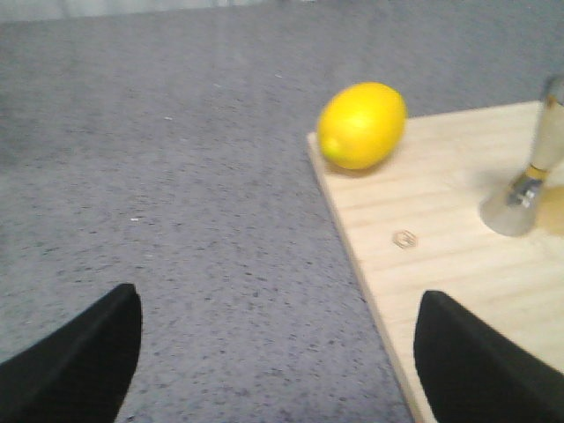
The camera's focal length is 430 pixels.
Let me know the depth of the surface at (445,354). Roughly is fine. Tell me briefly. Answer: Seen from the camera, the surface at (445,354) lies at a depth of 4 in.
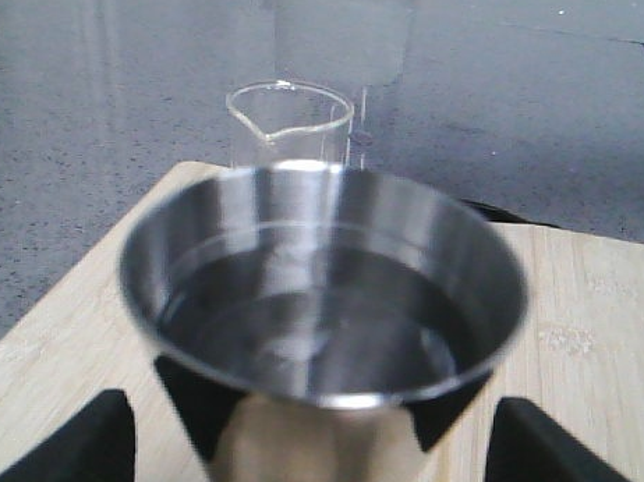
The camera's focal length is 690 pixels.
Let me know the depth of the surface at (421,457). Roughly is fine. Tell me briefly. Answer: Seen from the camera, the surface at (421,457) lies at a depth of 3 in.
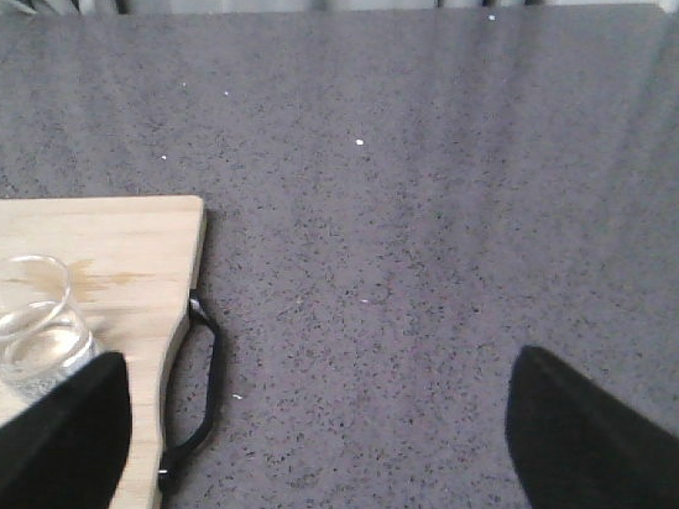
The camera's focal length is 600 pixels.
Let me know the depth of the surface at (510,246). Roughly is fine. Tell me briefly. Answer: Seen from the camera, the surface at (510,246) lies at a depth of 16 in.
